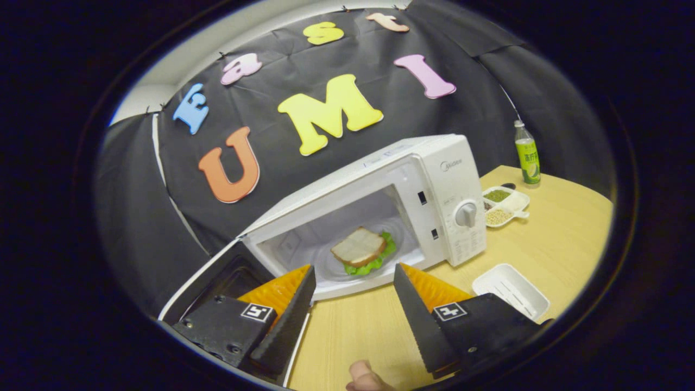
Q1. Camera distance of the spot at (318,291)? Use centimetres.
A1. 33.6cm.

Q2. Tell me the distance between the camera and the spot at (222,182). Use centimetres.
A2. 58.3cm.

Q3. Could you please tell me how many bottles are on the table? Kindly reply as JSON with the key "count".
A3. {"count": 1}

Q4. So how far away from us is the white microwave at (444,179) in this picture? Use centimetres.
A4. 21.3cm.

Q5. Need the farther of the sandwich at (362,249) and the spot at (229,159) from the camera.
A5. The spot at (229,159).

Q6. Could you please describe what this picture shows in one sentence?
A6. A wide-angle view from a gripper with orange-lined fingers shows an open white microwave with a sandwich inside on a wooden table, with white trays and a bottle nearby and colourful letters on a black cloth behind.

